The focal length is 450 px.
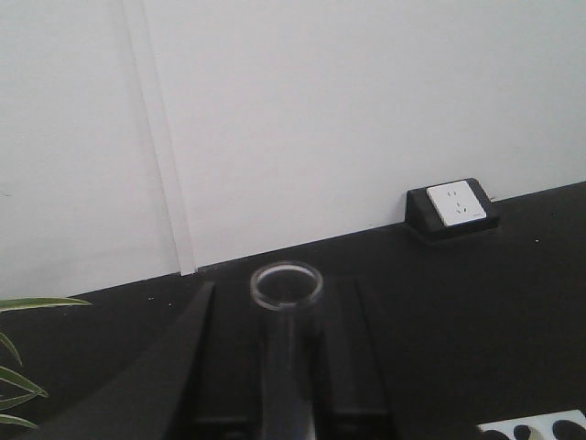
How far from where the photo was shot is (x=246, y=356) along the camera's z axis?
0.092 m

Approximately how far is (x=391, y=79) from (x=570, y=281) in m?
0.427

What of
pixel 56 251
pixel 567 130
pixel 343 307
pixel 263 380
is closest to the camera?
pixel 263 380

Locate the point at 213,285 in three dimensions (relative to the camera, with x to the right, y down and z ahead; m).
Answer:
(-0.018, 0.022, 0.118)

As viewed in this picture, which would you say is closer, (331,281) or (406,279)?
(331,281)

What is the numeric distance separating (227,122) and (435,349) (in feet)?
1.465

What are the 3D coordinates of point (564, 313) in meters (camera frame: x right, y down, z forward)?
(0.396, 0.158, 0.645)

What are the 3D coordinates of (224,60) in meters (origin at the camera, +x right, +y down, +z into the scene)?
(-0.089, -0.210, 0.675)

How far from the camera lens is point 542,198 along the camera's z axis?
945 mm

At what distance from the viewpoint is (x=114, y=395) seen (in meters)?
0.073

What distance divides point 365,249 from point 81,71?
542mm

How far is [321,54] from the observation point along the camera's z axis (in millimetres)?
714

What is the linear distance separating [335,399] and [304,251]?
75.6 cm

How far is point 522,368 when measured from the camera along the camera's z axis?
22.25 inches

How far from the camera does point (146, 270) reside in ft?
2.568

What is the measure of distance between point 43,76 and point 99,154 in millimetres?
127

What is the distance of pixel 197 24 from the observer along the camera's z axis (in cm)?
64.4

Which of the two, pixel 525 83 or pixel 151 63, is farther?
pixel 525 83

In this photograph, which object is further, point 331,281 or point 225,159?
point 225,159

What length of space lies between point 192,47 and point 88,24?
138 millimetres

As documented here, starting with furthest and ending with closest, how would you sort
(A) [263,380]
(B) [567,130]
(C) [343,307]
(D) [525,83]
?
(B) [567,130] → (D) [525,83] → (C) [343,307] → (A) [263,380]

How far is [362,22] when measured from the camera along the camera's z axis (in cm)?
71.1

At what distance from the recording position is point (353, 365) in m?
0.086
